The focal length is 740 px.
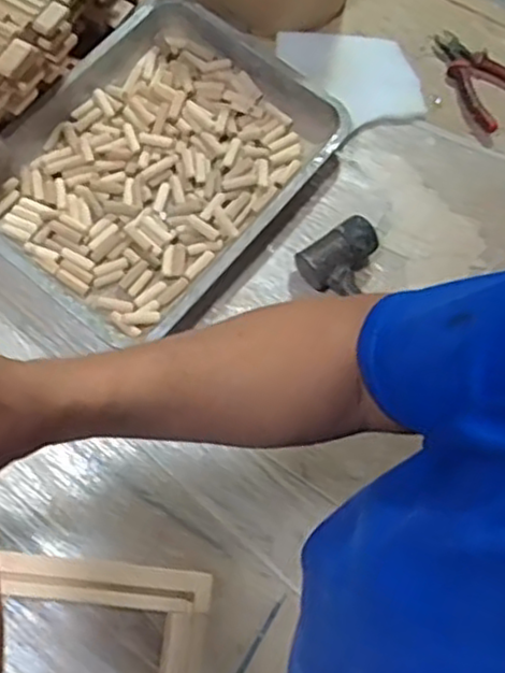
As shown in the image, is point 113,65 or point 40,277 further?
point 113,65

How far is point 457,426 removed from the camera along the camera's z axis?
1.159ft

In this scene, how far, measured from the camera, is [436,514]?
0.336m

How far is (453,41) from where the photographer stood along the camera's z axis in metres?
0.941

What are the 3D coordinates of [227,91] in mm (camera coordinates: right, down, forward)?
(-30, -290, 864)

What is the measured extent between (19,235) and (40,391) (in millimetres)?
489

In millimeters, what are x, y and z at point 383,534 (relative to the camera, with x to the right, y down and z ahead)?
(66, 100, 390)

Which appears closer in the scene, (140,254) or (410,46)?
(140,254)

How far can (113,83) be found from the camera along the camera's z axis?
0.872m

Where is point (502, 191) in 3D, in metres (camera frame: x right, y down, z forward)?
(0.288, -0.169, 0.881)

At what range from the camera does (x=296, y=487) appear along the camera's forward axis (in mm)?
752

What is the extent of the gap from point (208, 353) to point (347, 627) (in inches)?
6.39

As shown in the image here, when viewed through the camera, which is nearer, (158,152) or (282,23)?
(158,152)

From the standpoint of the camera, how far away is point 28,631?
0.678 meters

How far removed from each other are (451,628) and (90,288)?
569 mm

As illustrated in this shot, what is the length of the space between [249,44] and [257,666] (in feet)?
2.202

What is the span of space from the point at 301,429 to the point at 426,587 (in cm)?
14.8

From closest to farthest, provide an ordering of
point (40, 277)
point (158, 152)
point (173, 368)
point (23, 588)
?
point (173, 368) < point (23, 588) < point (40, 277) < point (158, 152)

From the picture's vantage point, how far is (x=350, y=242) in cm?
79.6

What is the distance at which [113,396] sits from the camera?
0.374m

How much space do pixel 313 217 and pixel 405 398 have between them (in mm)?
464

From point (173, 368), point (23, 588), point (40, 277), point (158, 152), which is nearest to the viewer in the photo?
point (173, 368)

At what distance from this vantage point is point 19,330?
0.765 meters
